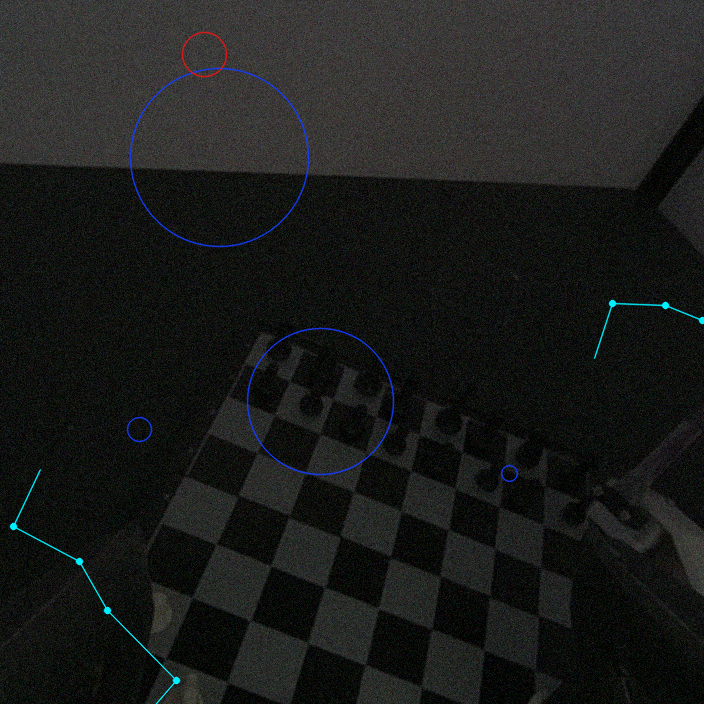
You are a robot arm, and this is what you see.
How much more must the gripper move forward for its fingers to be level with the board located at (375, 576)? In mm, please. 213 mm.
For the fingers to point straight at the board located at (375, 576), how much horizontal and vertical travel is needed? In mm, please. 5 mm to the right / 212 mm down.
